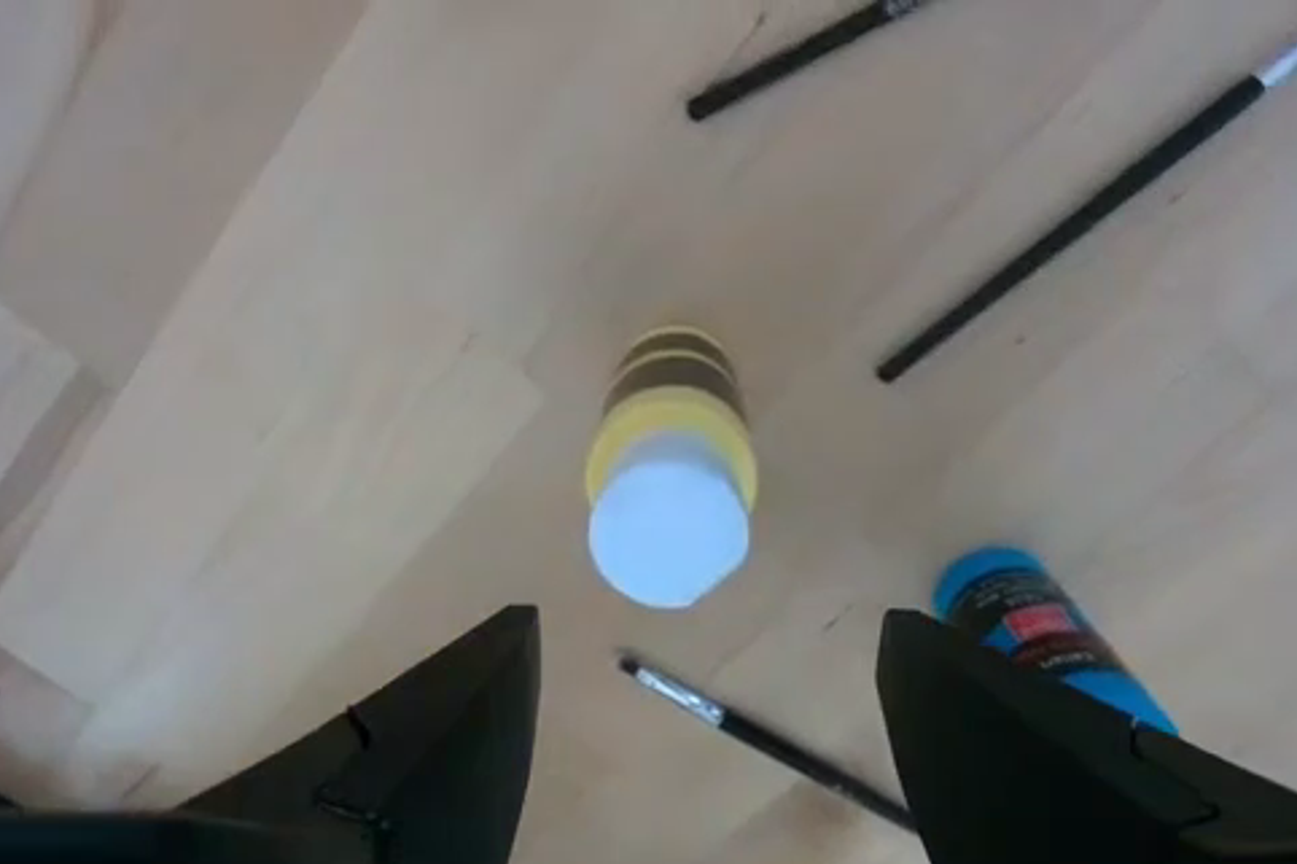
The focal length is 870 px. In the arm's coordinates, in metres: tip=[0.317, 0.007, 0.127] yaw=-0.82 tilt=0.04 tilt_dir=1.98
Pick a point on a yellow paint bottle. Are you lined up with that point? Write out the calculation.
Yellow paint bottle: at (671, 499)
Spot straight below the gripper: (698, 536)
Gap right in the picture: about -0.005 m
Gap up in the picture: about 0.006 m
Picture right, in the arm's axes = (cos(yaw), sin(yaw)) = (cos(-0.82), sin(-0.82)) = (0.682, -0.731)
Picture up, in the arm's axes = (-sin(yaw), cos(yaw)) = (0.731, 0.682)
Move = gap right * picture right + gap up * picture up = -0.005 * (0.682, -0.731) + 0.006 * (0.731, 0.682) = (0.001, 0.008) m
Goal = tip + move = (0.317, 0.007) + (0.001, 0.008) = (0.318, 0.015) m
Distance to move = sqrt(0.001^2 + 0.008^2) = 0.008 m
Lined up (within 0.02 m)? 0.008 < 0.02, so yes
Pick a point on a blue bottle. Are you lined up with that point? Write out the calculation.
Blue bottle: at (1042, 636)
Spot straight below the gripper: (698, 536)
Gap right in the picture: about 0.083 m
Gap up in the picture: about -0.046 m
Picture right, in the arm's axes = (cos(yaw), sin(yaw)) = (cos(-0.82), sin(-0.82)) = (0.682, -0.731)
Picture up, in the arm's axes = (-sin(yaw), cos(yaw)) = (0.731, 0.682)
Move = gap right * picture right + gap up * picture up = 0.083 * (0.682, -0.731) + (-0.046) * (0.731, 0.682) = (0.023, -0.092) m
Goal = tip + move = (0.317, 0.007) + (0.023, -0.092) = (0.340, -0.085) m
Distance to move = sqrt(0.023^2 + (-0.092)^2) = 0.095 m
Lined up (within 0.02 m)? 0.095 >= 0.02, so no
